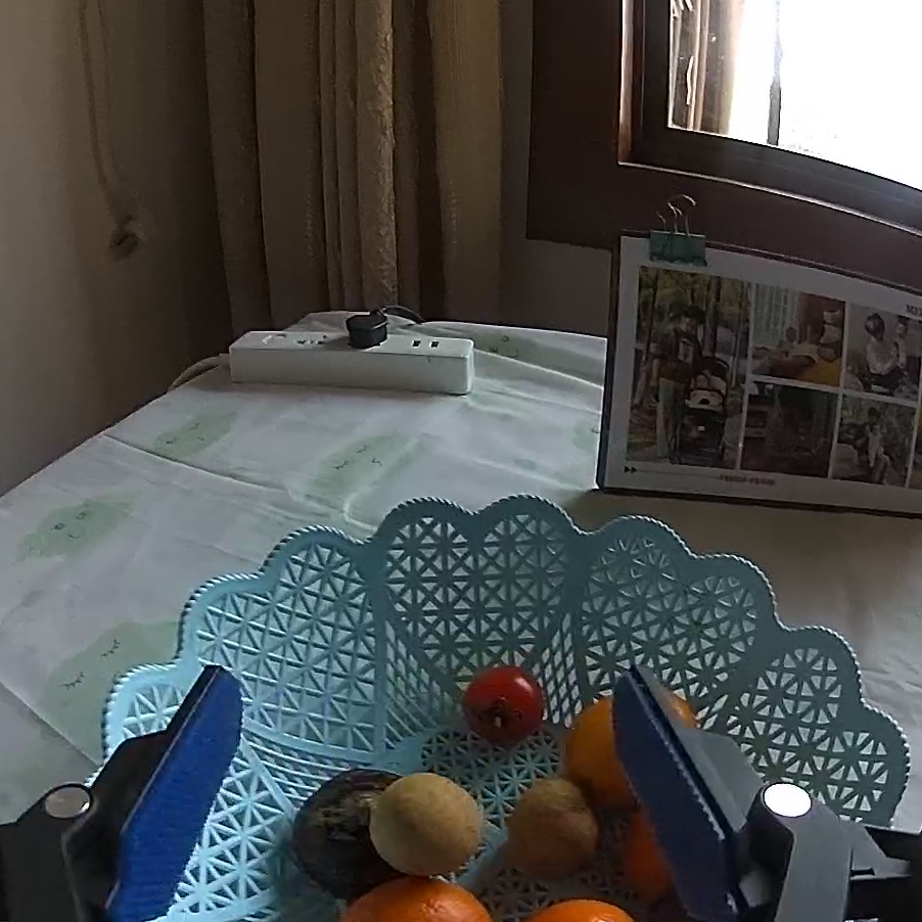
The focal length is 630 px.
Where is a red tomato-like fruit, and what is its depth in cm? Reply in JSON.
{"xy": [499, 700], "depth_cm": 18.9}
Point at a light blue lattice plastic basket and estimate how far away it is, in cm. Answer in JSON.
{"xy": [352, 645], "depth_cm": 21.0}
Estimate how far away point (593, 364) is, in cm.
47.0
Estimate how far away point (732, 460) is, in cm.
32.1
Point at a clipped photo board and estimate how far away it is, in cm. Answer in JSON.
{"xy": [754, 377], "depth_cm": 30.8}
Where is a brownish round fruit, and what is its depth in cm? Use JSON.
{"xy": [550, 820], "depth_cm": 15.1}
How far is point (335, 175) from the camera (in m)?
0.650
